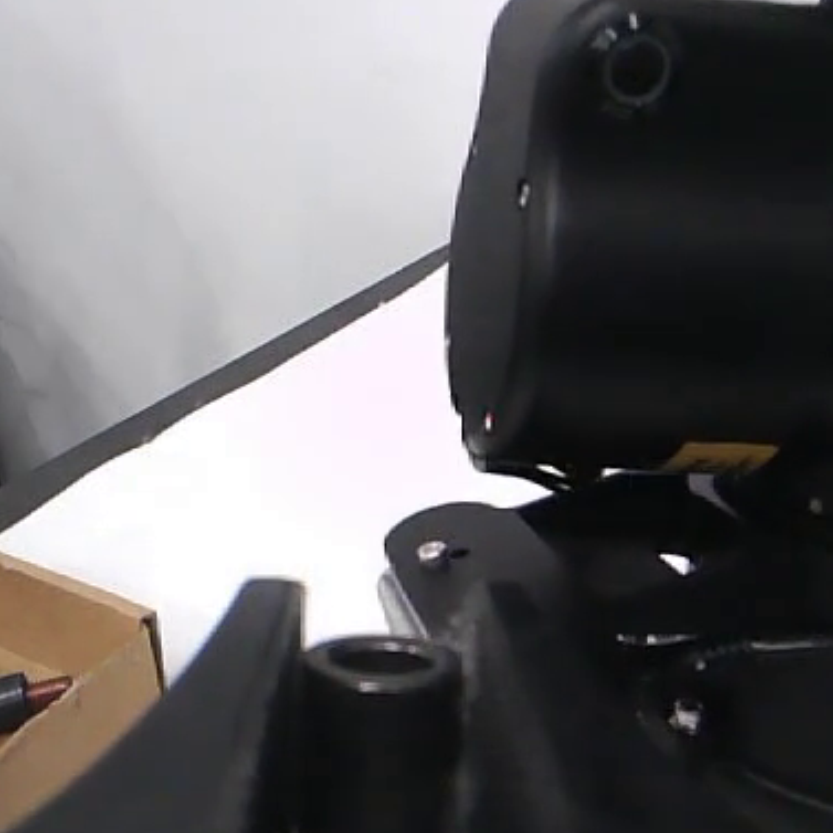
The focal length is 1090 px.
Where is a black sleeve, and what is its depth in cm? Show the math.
Pixel: (372, 776)
Opposite edges: (301, 793), (455, 796)
Size in pixels = √((455 − 301)² + (796 − 793)²) = 154 px
True size ≈ 1.5 cm
Depth = focal length × true size ÷ size in pixels = 1090 × 1.5 ÷ 154 = 10.6 cm
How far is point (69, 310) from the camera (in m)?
1.239
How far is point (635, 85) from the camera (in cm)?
15.4
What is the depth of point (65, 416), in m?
1.342
